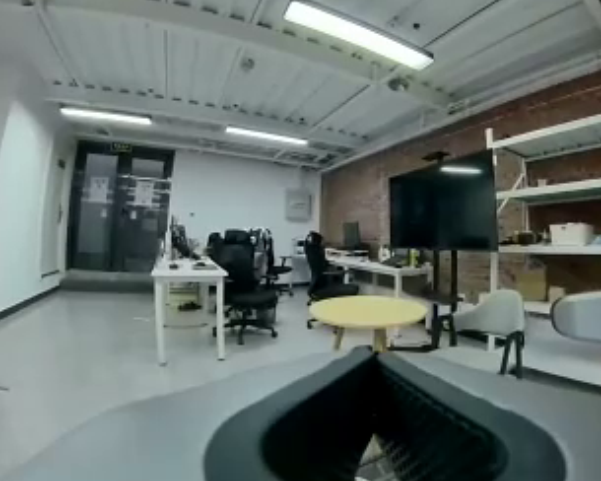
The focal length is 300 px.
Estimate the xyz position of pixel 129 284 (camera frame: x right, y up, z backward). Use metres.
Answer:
(-2.980, -0.799, -5.042)

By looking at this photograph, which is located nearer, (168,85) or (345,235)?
(168,85)

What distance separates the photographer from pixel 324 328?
3514mm

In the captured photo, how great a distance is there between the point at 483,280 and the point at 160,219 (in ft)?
15.717

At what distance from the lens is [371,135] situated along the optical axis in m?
4.849

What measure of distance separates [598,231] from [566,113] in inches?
44.07

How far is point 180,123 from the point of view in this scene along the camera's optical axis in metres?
4.550

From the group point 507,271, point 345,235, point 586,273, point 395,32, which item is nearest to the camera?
point 586,273

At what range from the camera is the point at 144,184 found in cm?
478.0

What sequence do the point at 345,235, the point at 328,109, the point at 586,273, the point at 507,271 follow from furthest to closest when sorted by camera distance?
1. the point at 345,235
2. the point at 328,109
3. the point at 507,271
4. the point at 586,273

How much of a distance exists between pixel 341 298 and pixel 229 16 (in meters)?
2.457

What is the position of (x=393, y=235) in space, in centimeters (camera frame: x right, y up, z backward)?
(88.4, 3.9, -276.8)

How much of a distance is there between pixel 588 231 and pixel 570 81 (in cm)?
152.9

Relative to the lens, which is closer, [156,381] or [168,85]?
[156,381]

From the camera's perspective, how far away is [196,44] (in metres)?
2.615

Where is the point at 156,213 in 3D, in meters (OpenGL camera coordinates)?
(-2.386, 0.399, -4.855)

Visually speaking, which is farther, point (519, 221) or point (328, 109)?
point (328, 109)

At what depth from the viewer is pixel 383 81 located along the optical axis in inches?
103.50

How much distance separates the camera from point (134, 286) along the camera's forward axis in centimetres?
509.6

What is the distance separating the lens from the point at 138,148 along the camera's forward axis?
15.582ft

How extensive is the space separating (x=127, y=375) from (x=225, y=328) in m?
1.435

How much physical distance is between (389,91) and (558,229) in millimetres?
2567

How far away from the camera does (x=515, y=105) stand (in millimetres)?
2323
